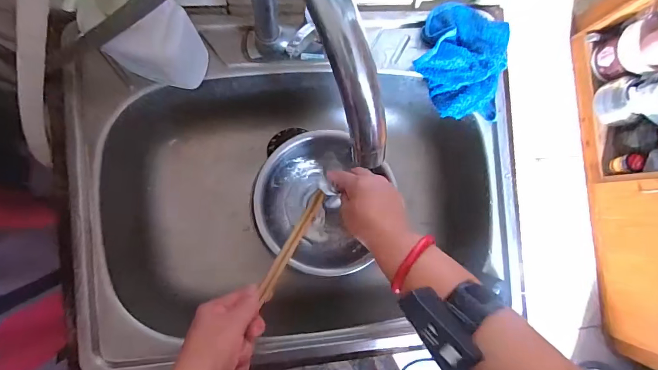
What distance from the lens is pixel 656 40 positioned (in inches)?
38.68

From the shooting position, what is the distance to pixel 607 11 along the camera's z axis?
1103 mm

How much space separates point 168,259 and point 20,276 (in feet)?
0.55

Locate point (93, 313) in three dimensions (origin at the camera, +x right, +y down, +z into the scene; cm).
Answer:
(-26.2, 14.3, 40.8)

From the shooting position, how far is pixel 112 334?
0.41 meters

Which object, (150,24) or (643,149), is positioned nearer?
(150,24)

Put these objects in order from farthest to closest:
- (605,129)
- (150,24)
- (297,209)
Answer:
(605,129)
(297,209)
(150,24)

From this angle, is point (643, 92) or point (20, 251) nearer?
point (20, 251)

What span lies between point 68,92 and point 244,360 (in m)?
0.35

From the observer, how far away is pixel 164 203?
0.53 meters

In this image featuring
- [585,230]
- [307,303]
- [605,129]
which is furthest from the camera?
[585,230]

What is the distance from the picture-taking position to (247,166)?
1.934 feet

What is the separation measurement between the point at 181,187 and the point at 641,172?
1.24 metres

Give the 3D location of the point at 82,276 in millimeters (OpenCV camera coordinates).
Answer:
(-274, 102, 410)

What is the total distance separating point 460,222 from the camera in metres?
0.52

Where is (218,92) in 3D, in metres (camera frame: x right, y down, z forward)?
(-0.163, -0.136, 0.546)

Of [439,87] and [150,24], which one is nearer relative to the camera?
[150,24]

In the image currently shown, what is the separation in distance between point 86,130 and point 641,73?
1.34 meters

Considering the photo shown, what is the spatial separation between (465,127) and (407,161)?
12.6 cm

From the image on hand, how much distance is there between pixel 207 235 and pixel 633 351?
134.3cm

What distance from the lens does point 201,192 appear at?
22.23 inches

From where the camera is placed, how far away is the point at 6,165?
1.486 ft

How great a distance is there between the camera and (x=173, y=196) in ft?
1.78
